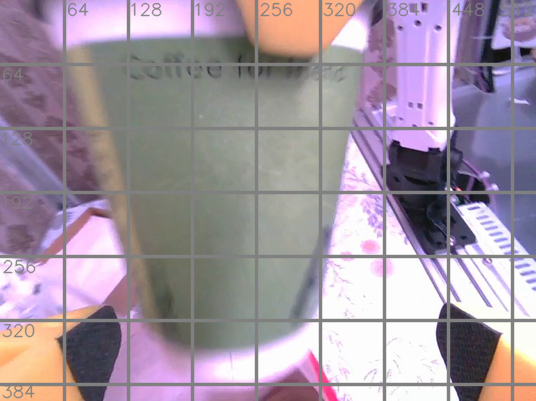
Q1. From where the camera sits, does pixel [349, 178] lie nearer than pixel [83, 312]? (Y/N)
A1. N

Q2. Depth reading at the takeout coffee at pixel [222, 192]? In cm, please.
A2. 7.3 cm

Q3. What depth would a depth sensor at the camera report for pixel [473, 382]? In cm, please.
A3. 7.8 cm

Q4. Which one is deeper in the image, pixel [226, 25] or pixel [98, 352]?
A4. pixel [98, 352]

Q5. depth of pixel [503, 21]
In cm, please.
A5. 67.0 cm

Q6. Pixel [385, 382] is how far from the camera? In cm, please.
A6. 36.8 cm

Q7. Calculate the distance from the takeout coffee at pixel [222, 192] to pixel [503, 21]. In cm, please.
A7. 85.8 cm

